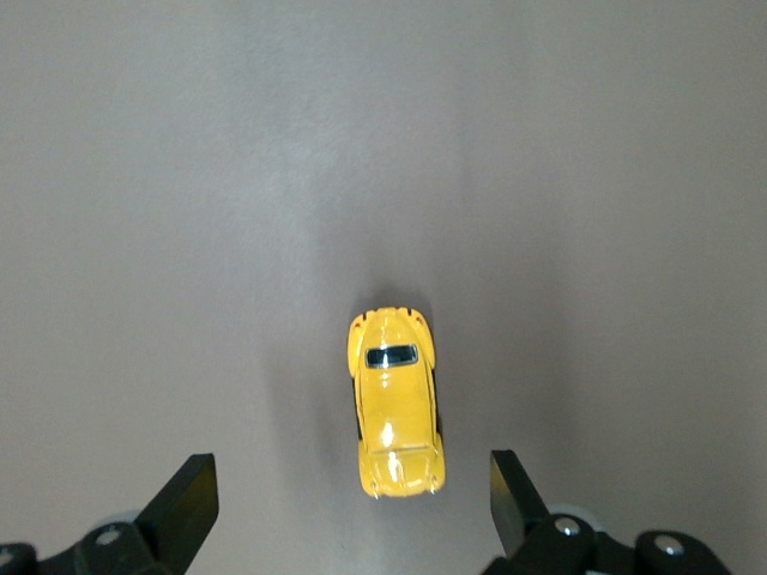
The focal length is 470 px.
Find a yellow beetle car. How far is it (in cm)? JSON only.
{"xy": [390, 352], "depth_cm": 24.0}
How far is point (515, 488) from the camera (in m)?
0.124
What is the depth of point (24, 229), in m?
0.258
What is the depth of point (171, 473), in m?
0.276
